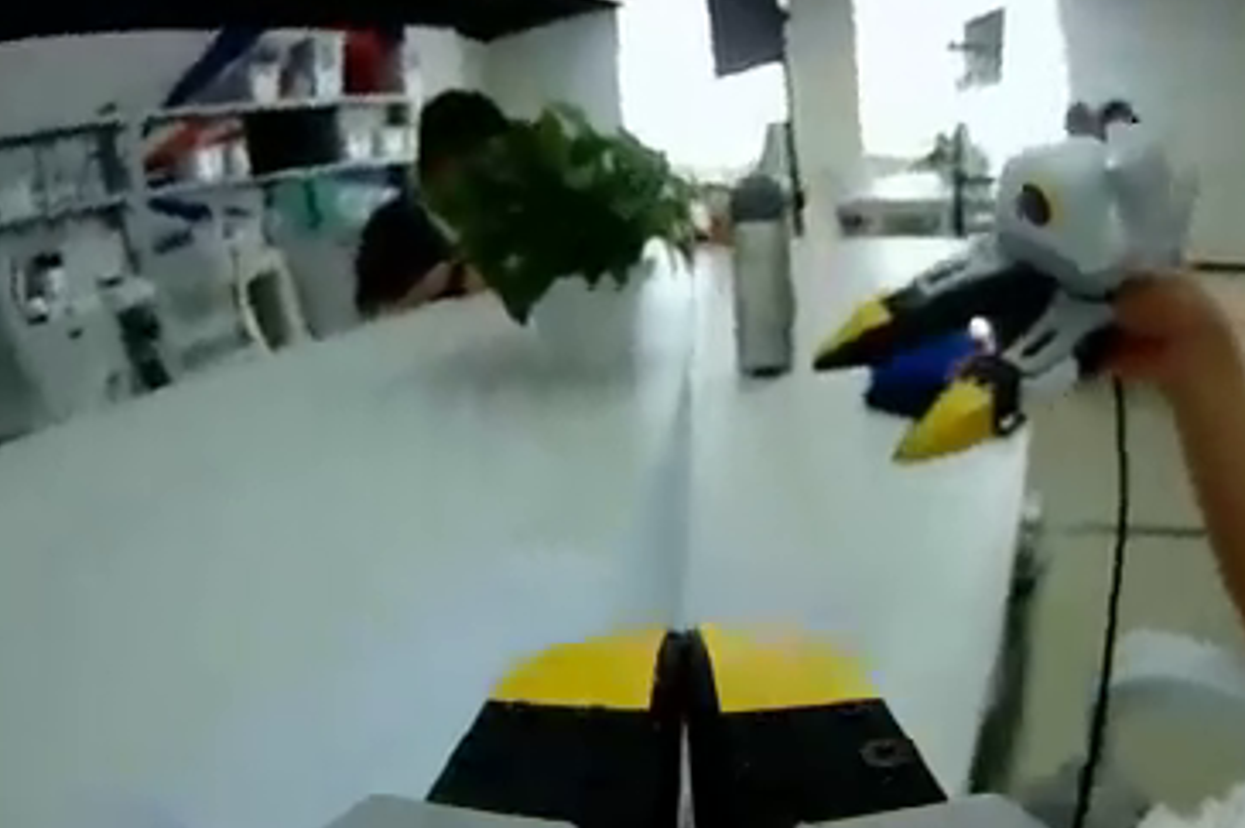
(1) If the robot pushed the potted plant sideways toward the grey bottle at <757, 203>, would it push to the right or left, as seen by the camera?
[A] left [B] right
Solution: B
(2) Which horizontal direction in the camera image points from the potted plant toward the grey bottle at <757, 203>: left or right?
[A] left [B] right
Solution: B
